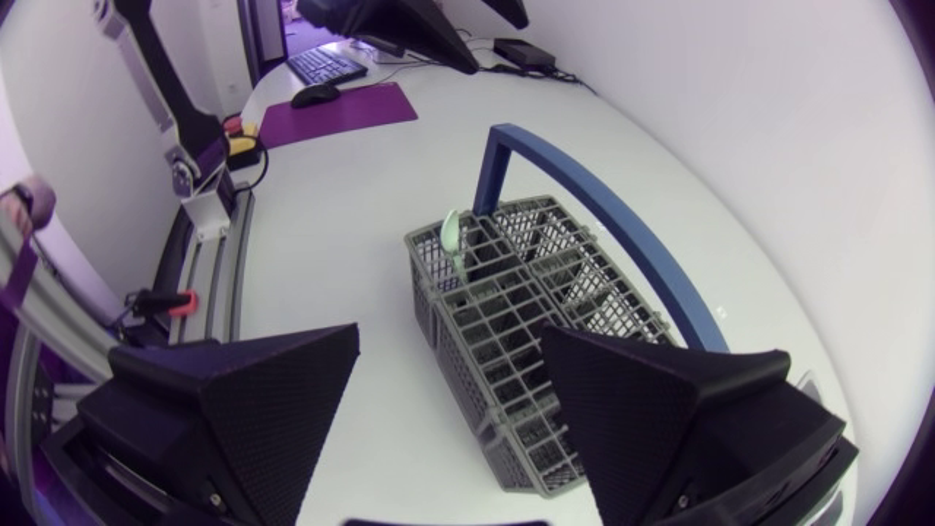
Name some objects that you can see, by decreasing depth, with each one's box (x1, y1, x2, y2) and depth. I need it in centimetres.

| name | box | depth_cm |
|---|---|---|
| black power adapter | [494, 38, 555, 75] | 90.0 |
| black keyboard | [288, 48, 368, 85] | 86.2 |
| purple mouse pad | [260, 83, 418, 149] | 69.7 |
| black computer mouse | [291, 83, 340, 108] | 67.7 |
| light green spoon | [440, 210, 468, 285] | 24.6 |
| gray plastic cutlery basket | [405, 126, 675, 497] | 24.5 |
| computer monitor | [297, 0, 529, 75] | 15.3 |

